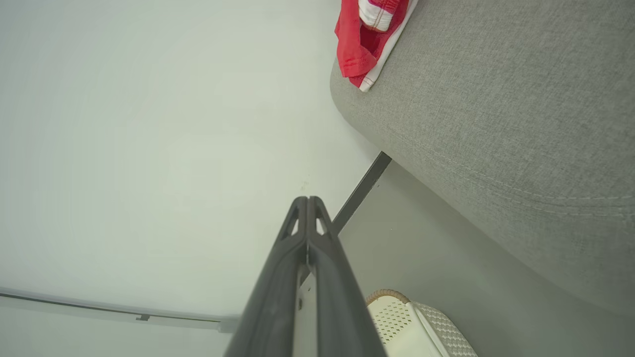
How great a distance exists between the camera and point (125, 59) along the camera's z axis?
0.451 meters

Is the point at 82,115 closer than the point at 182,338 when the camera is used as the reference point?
Yes

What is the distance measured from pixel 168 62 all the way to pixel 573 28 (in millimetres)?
591

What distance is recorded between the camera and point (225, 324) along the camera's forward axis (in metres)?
0.920

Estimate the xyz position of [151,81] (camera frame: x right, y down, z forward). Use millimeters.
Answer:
(-343, -236, 483)

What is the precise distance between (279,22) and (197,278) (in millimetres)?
781

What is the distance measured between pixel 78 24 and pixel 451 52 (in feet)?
1.990

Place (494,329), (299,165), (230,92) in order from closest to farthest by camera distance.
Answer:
1. (494,329)
2. (230,92)
3. (299,165)

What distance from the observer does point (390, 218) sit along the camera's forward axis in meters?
0.687

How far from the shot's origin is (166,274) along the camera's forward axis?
765mm

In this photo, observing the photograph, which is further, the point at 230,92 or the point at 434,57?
the point at 230,92

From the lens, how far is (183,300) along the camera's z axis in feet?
2.767

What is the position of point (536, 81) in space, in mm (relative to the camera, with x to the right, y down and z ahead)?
(143, -76, 153)

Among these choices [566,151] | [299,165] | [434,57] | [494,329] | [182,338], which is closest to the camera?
[566,151]

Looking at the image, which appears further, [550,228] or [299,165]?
[299,165]

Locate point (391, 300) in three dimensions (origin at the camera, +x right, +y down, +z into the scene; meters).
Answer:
(0.138, 0.198, 0.461)

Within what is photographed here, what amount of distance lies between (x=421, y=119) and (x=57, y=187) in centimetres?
77.9

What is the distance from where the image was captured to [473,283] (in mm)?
459

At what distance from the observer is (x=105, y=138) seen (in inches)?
20.31

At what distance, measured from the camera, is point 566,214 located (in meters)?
0.139

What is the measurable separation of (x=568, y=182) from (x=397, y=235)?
52.7 centimetres

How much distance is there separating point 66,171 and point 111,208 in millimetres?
124

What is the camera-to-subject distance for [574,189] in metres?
0.134
